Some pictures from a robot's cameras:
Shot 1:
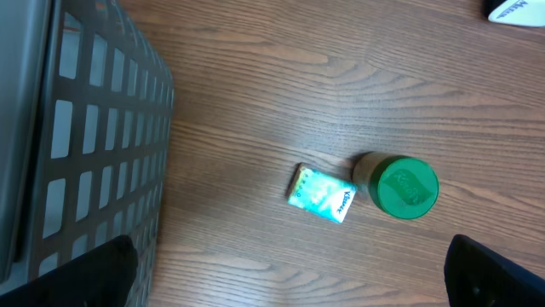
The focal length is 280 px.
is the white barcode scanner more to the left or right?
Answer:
Right.
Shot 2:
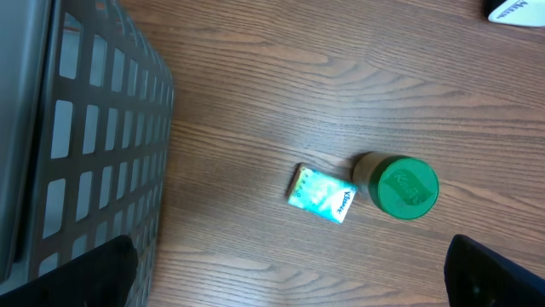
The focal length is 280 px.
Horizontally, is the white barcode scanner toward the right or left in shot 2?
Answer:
Right.
